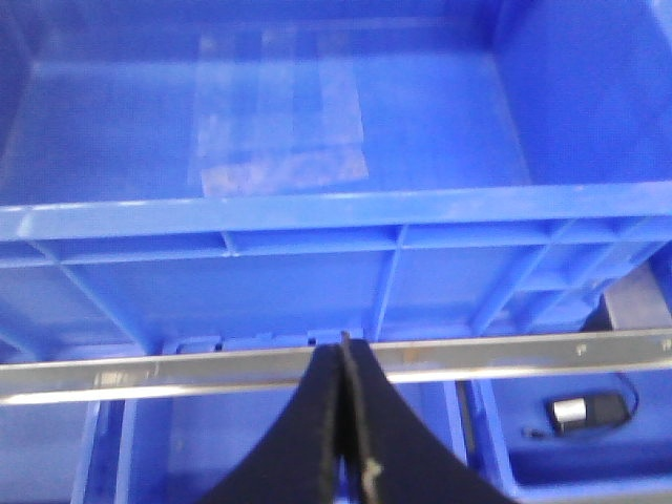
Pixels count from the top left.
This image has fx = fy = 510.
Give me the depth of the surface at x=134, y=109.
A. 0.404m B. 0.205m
A.
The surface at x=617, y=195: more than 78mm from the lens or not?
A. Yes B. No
A.
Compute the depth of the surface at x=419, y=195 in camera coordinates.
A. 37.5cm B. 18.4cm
B.
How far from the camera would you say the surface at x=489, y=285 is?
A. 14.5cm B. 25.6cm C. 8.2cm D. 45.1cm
B.
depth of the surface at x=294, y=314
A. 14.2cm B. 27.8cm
B.
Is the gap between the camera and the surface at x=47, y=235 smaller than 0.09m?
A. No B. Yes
A.
